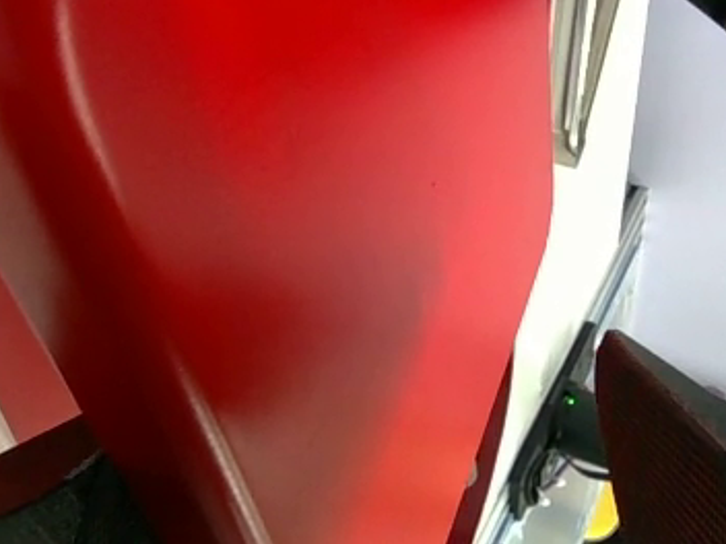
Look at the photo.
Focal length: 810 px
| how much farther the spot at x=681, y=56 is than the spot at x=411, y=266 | 0.637m. |
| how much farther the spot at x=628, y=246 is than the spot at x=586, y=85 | 0.401m. |
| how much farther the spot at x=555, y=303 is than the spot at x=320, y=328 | 0.533m. |
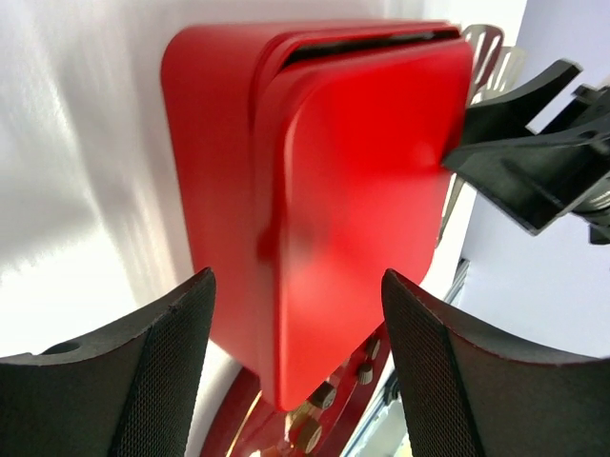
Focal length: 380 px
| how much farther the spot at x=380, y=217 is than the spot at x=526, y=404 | 0.139m. |
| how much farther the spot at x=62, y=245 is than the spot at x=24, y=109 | 0.024m. |
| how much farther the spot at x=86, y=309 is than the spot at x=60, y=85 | 0.035m. |
